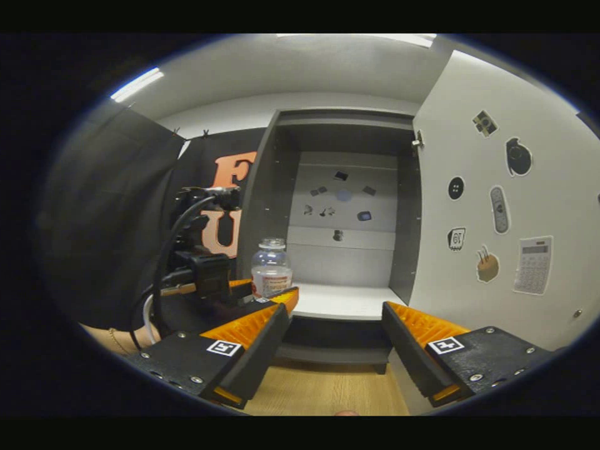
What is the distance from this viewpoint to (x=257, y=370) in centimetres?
7.4

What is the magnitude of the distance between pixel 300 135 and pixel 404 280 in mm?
598

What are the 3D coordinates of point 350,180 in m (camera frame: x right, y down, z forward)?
(0.192, -0.197, 0.742)

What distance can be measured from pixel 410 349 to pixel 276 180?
57.5cm

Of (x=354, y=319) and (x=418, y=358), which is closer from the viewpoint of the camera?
(x=418, y=358)

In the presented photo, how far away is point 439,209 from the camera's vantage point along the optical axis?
11.28 inches

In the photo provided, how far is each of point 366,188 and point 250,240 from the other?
49.7 cm

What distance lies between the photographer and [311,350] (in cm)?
49.7

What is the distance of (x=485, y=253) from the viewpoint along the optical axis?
0.481 ft

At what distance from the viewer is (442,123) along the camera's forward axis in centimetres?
25.2

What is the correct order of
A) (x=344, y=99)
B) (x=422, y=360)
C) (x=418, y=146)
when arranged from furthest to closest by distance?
(x=344, y=99)
(x=418, y=146)
(x=422, y=360)

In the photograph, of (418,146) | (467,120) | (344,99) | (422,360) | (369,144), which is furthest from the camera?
(344,99)

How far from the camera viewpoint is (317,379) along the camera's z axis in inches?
17.73

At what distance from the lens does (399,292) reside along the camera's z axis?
512 millimetres

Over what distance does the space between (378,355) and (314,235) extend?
52.4cm

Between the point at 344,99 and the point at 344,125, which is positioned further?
the point at 344,99

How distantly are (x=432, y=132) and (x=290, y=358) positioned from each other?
748 millimetres

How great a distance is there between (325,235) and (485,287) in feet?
2.005

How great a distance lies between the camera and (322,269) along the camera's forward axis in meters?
0.728

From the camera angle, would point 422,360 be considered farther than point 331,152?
No

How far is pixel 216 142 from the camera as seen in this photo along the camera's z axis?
1.046 metres

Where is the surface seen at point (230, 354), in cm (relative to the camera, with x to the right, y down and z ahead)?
(-3.3, 6.2, 6.6)

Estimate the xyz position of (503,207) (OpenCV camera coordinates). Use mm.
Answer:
(202, -23, 121)
